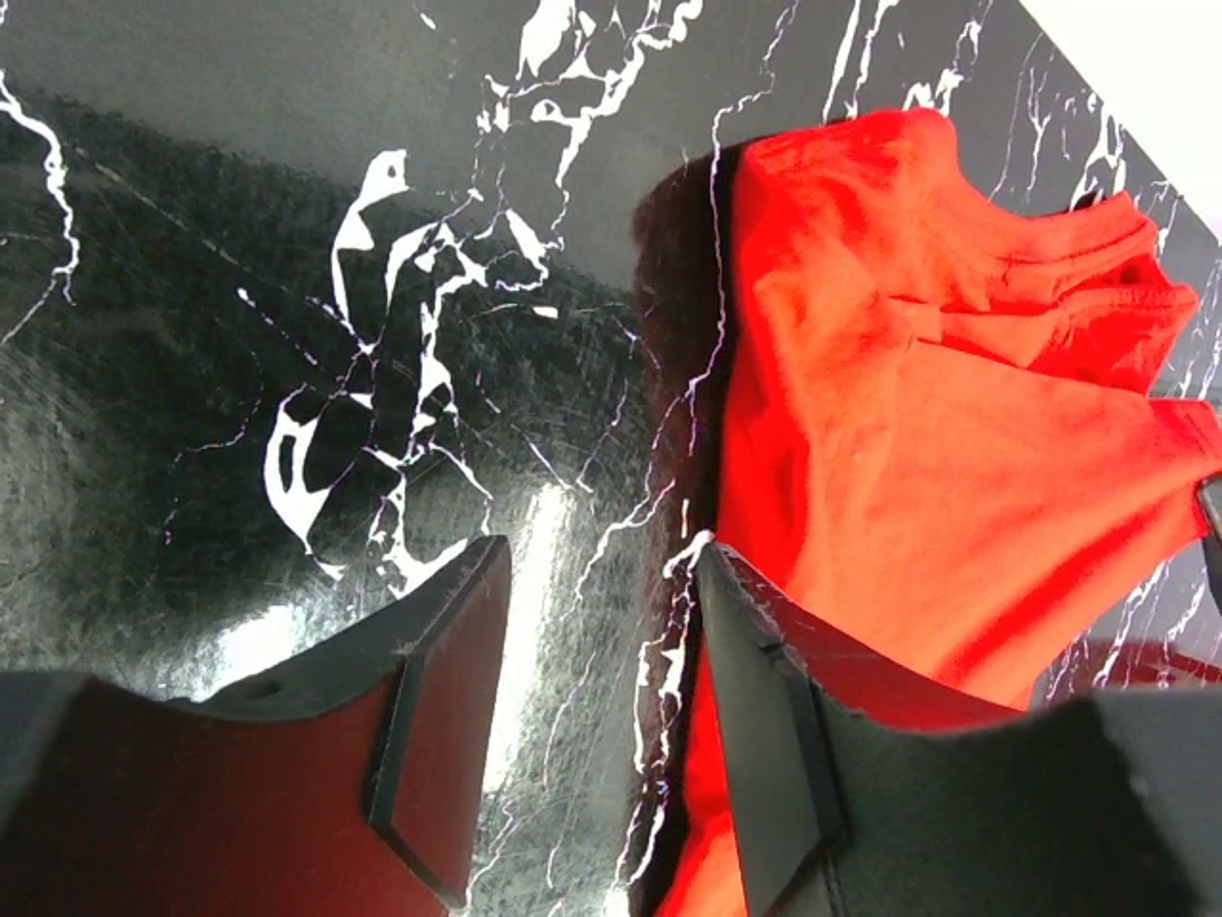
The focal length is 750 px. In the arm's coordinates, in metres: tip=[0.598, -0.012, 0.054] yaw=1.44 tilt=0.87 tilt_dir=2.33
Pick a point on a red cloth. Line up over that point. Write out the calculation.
Red cloth: at (957, 476)
Where the gripper would land: (514, 518)
Gap right in the picture ≈ 0.165 m
Gap up in the picture ≈ -0.009 m (as if seen from straight overhead; perspective puts the point's pixel above the landing spot)
Picture right, in the arm's axes = (cos(yaw), sin(yaw)) = (cos(1.44), sin(1.44)) = (0.130, 0.991)
Picture up, in the arm's axes = (-sin(yaw), cos(yaw)) = (-0.991, 0.130)
Move = gap right * picture right + gap up * picture up = 0.165 * (0.130, 0.991) + (-0.009) * (-0.991, 0.130) = (0.030, 0.162) m
Target = tip + move = (0.598, -0.012) + (0.030, 0.162) = (0.628, 0.150) m
Length of the move = sqrt(0.030^2 + 0.162^2) = 0.165 m
Lined up before moving (within 0.02 m)? 0.165 >= 0.02, so no
